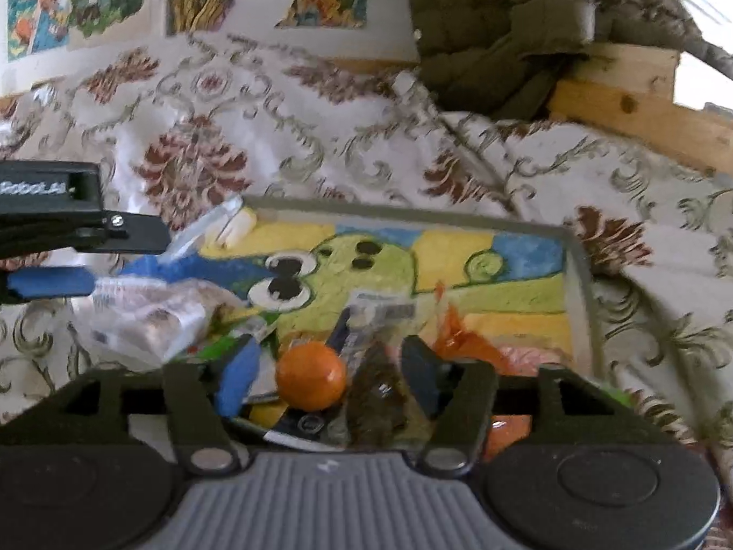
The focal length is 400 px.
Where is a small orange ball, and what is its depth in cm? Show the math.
Position in the image: (311, 371)
Edges: (276, 384), (345, 369)
Apparent size = √((345 - 276)² + (384 - 369)²) = 71 px
Actual size ≈ 3.5 cm
Depth = focal length · actual size / apparent size = 400 · 3.5 / 71 = 19.7 cm
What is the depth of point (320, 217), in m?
0.426
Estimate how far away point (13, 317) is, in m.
0.263
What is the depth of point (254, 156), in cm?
52.4
